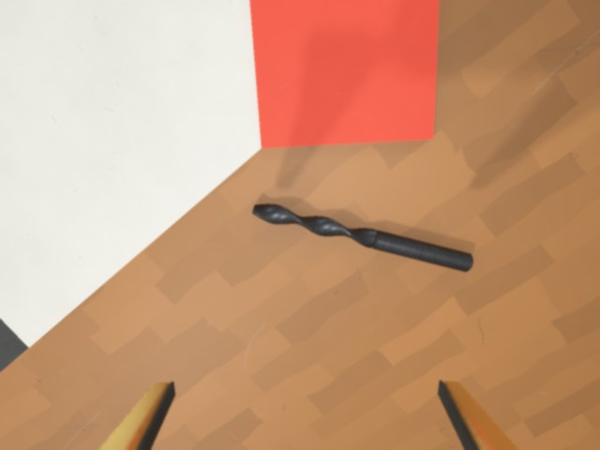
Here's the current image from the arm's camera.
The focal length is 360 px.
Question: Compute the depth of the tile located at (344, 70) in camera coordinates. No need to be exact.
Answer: 17 cm

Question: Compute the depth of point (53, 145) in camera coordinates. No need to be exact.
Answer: 19 cm

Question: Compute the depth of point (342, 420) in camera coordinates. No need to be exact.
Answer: 23 cm

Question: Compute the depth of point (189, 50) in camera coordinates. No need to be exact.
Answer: 17 cm

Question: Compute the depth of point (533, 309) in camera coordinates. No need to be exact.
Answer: 21 cm

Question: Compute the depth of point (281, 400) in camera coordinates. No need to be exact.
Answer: 22 cm

